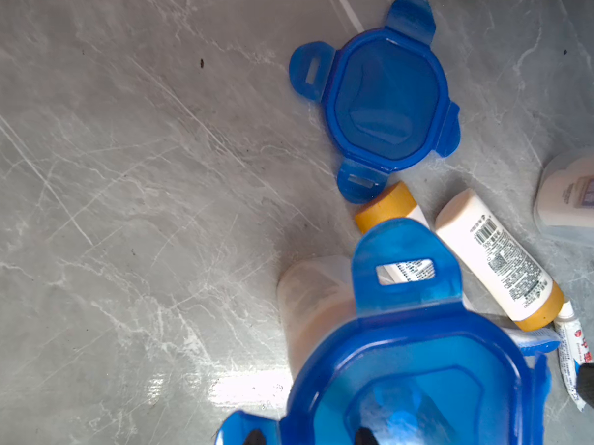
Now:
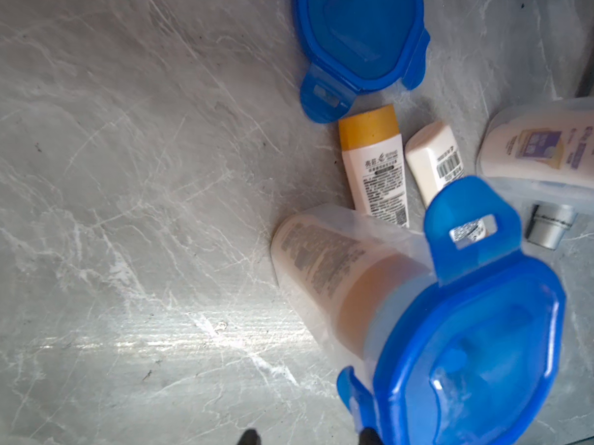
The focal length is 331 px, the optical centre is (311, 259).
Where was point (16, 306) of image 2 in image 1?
[118, 373]
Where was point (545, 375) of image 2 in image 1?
moved
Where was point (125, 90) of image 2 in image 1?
[193, 201]
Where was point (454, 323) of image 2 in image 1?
moved
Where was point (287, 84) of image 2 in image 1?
[323, 172]
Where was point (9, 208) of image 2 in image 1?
[114, 298]
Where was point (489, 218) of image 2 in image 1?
moved
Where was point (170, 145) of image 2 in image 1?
[227, 237]
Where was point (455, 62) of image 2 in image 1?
[492, 121]
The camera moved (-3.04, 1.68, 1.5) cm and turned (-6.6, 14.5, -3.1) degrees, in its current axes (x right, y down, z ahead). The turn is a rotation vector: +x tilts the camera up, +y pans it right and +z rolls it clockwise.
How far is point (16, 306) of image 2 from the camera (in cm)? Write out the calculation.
Match in image 1: (118, 373)
Lens distortion: small, but non-square pixels can throw off triangulation
Depth by eye ≈ 17.8 cm
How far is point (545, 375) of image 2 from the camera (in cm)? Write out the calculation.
Match in image 1: it moved, so can't triangulate
Depth by eye ≈ 12.7 cm
